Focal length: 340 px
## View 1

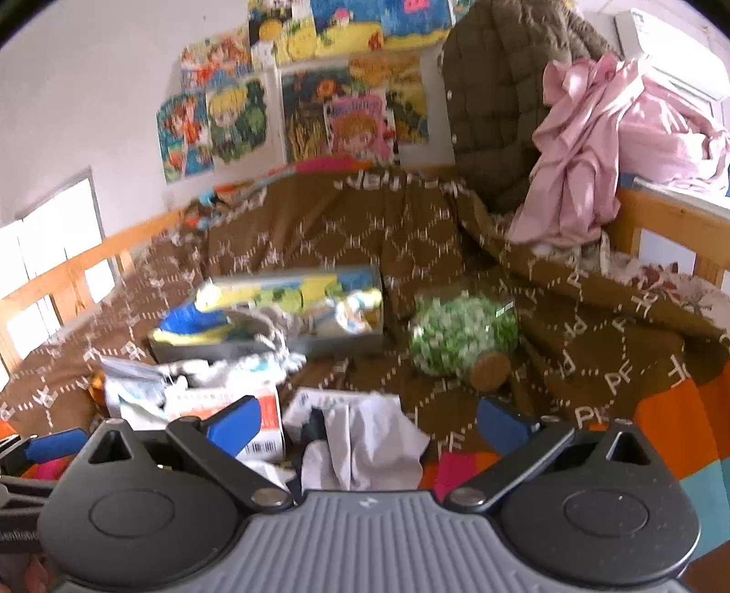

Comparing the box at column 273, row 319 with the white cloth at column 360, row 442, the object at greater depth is the box.
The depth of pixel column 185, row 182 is 47 in.
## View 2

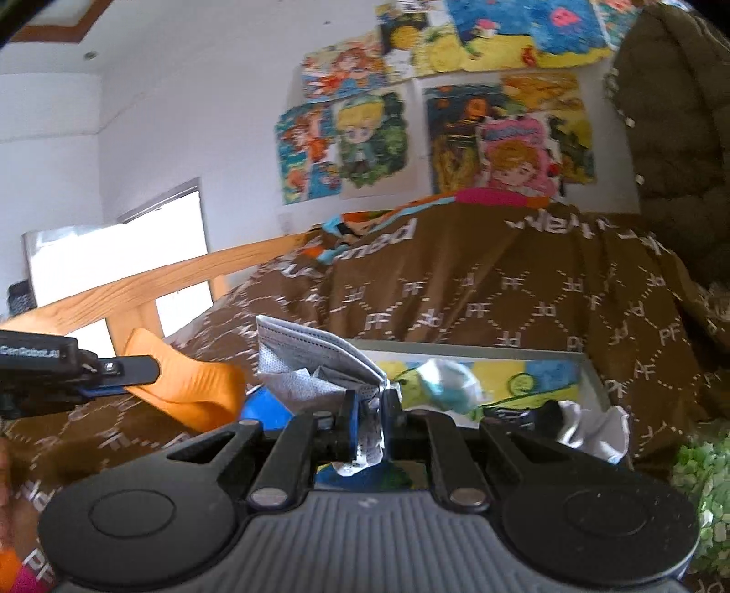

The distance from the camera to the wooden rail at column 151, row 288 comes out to 21 in.
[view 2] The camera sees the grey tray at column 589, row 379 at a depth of 13 in.
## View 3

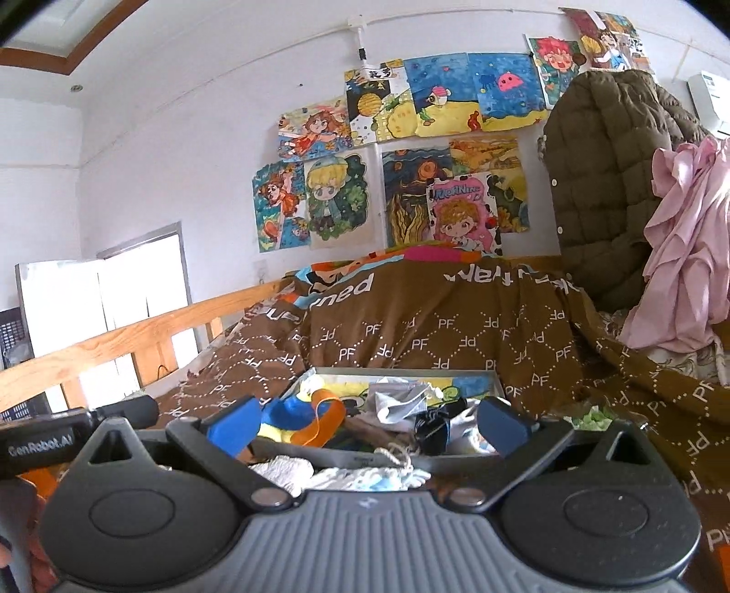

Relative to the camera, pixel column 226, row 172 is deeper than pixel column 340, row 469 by 38 in.
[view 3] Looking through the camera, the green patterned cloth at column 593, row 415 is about 13 in away.
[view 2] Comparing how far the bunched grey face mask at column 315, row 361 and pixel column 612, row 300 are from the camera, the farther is pixel column 612, row 300.
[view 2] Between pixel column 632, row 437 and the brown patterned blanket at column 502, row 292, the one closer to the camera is pixel column 632, row 437.
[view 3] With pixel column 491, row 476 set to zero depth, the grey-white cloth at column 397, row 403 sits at 13 in.
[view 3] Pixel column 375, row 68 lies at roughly 43 in from the camera.
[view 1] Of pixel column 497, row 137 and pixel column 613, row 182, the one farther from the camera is pixel column 497, row 137.
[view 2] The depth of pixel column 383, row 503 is 2 in.
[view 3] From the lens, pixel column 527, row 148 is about 41 in away.
